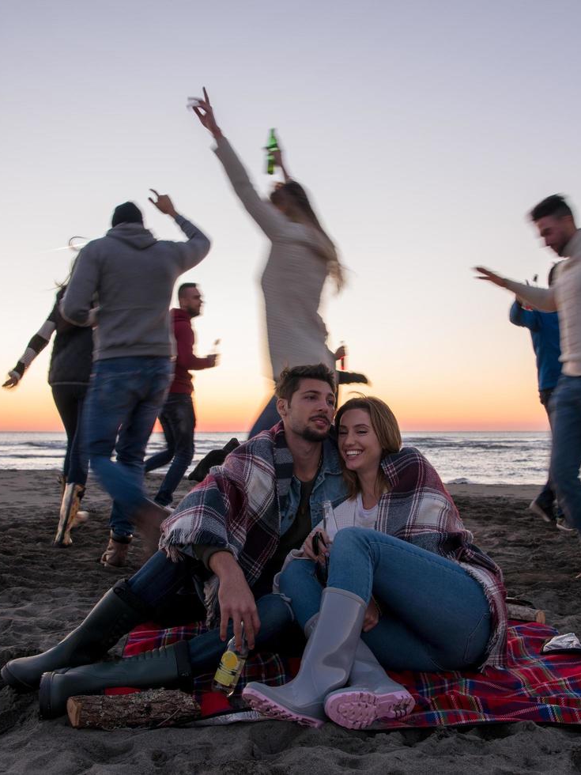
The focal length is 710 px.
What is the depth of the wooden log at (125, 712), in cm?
211.7
